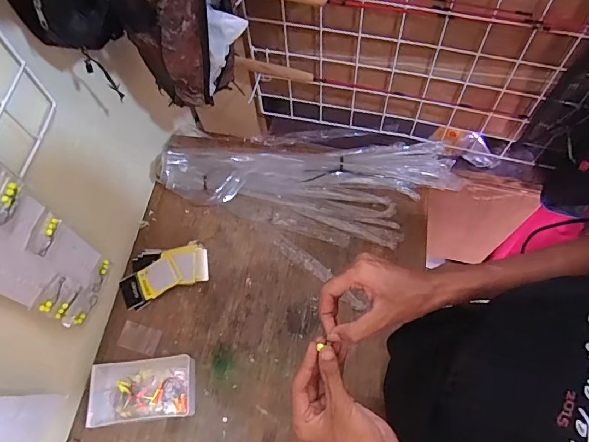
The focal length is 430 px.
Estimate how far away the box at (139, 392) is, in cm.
62.4
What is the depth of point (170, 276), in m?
0.685
